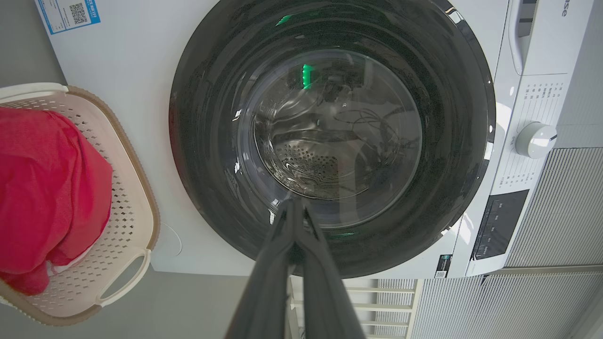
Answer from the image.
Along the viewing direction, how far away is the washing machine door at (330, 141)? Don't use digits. forty centimetres
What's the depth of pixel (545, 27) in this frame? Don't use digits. twenty-seven centimetres
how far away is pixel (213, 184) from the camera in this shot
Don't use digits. thirty-seven centimetres
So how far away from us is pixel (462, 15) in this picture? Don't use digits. twenty-seven centimetres
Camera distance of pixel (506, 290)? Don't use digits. one hundred forty-nine centimetres
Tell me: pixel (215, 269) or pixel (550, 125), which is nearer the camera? pixel (550, 125)
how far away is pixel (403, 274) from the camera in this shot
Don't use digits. forty-six centimetres
